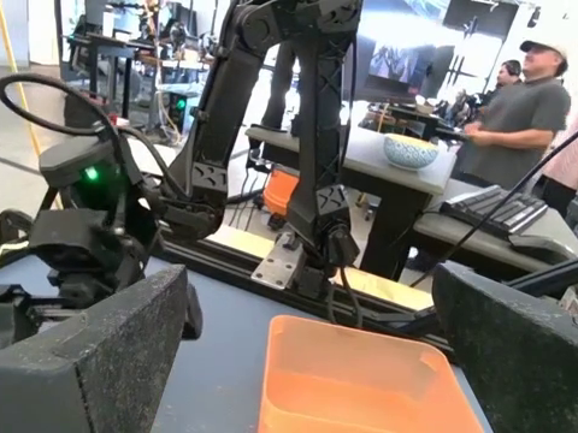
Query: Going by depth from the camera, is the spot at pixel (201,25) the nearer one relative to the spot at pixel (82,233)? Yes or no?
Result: No.
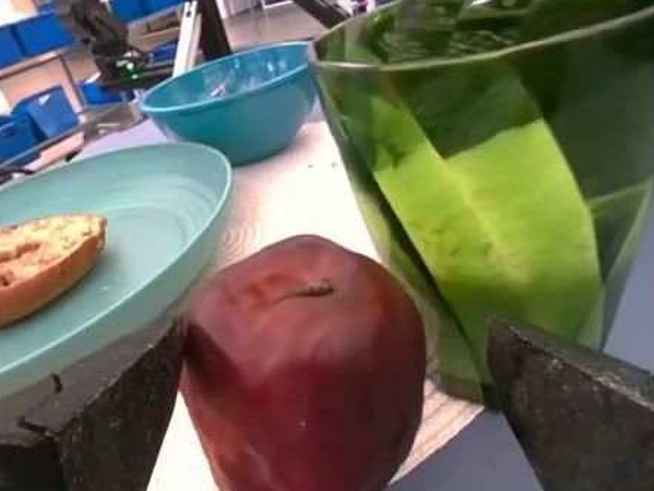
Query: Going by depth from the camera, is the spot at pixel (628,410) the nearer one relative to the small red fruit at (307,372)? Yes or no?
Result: Yes.
